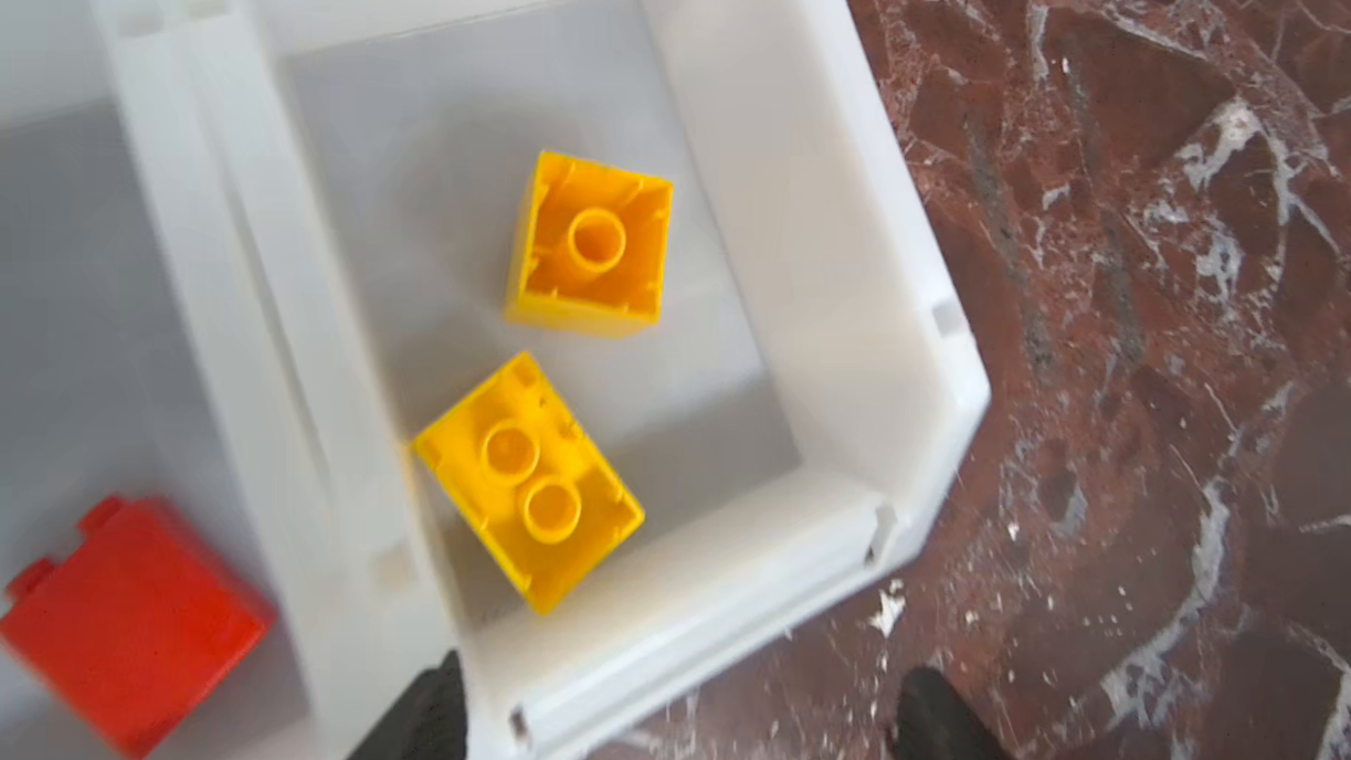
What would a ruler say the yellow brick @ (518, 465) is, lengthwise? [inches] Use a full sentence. Physically, the yellow brick @ (518, 465) is about 1.9 inches in length.
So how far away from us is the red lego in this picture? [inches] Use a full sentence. The z-distance from the camera to the red lego is 6.0 inches.
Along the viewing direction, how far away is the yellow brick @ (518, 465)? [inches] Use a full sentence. From the look of it, the yellow brick @ (518, 465) is 6.8 inches from the camera.
